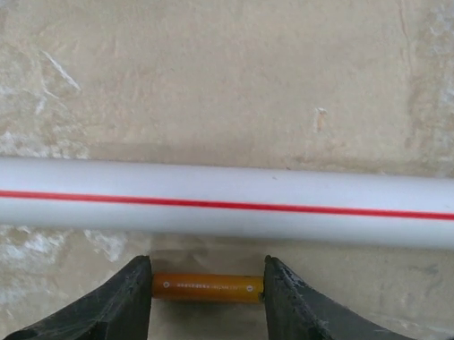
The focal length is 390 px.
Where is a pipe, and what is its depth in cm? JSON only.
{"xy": [362, 208], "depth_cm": 12.4}
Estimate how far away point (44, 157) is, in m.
0.153
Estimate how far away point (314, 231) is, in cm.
12.9
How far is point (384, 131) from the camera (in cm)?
14.7
